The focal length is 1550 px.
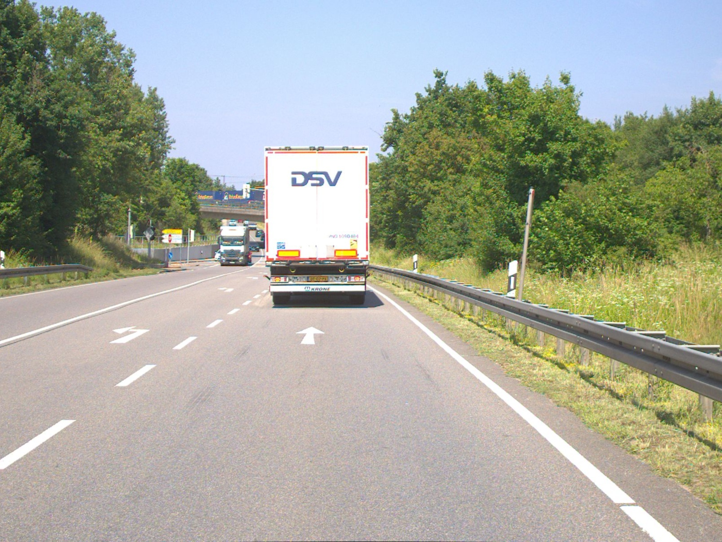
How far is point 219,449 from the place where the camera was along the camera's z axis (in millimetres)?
11532

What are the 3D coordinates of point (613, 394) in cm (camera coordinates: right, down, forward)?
(241, 117, 1474)

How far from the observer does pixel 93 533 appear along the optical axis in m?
8.15

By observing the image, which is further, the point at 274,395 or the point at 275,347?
the point at 275,347

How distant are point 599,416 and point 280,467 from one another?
3593mm

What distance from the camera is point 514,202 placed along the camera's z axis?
54731mm

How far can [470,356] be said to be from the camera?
20.9 meters

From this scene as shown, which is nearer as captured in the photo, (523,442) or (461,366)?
(523,442)

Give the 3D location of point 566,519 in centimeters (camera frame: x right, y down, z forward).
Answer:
(114, 136, 854)

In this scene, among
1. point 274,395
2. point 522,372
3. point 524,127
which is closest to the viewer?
point 274,395

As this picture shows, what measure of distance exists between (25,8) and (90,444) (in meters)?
64.1

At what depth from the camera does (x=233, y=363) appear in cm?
1971

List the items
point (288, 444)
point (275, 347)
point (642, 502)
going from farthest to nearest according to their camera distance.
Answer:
1. point (275, 347)
2. point (288, 444)
3. point (642, 502)

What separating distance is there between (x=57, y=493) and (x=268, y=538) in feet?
6.44

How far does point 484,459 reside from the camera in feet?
35.8

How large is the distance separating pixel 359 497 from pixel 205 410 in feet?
16.3

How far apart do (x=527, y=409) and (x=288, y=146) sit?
2377 cm

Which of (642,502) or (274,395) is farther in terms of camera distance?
(274,395)

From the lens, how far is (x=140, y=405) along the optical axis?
14430mm

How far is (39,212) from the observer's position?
70.9m

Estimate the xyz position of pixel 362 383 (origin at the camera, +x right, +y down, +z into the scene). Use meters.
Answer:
(0.01, 1.22, 16.94)

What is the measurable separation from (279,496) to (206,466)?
1.33 metres

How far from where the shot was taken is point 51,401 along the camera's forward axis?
48.4ft
